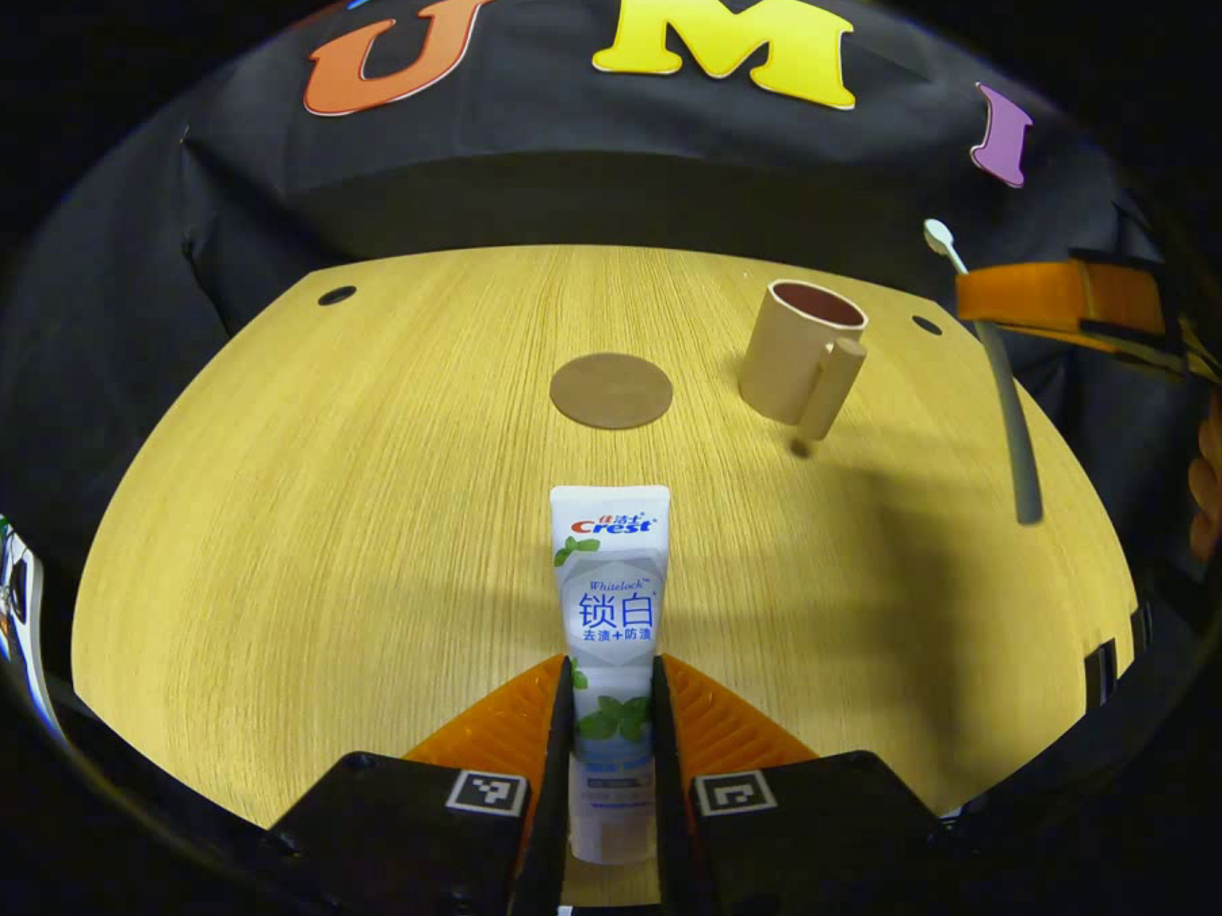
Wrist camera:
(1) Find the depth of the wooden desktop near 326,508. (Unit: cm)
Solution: 23.0 cm
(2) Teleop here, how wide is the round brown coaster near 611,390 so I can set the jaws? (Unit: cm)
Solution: 9.2 cm
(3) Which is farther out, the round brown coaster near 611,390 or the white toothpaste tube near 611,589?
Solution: The round brown coaster
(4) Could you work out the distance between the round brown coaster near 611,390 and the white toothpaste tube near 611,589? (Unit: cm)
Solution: 22.3 cm
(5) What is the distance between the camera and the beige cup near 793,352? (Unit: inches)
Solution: 10.4 in
